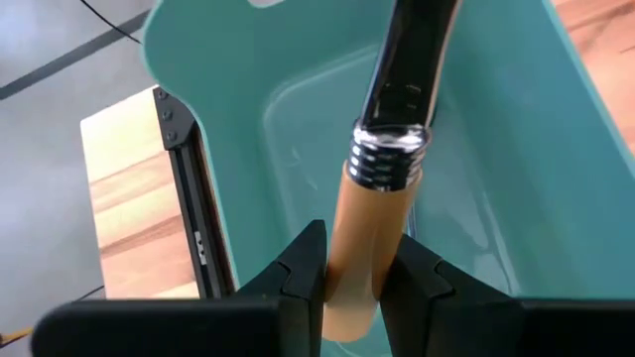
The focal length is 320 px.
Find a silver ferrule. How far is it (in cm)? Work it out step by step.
Location: (387, 154)
Edges: (349, 154), (422, 159)
Span in the image = √((422 - 349)² + (159 - 154)²) = 73 px
Actual span ≈ 1.4 cm
Distance from the camera = focal length × actual span / span in the image = 320 × 1.4 / 73 = 6.1 cm
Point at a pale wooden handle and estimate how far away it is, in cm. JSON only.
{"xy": [371, 213], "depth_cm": 6.7}
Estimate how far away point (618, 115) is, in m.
0.216
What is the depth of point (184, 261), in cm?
28.1
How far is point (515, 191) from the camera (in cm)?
19.8
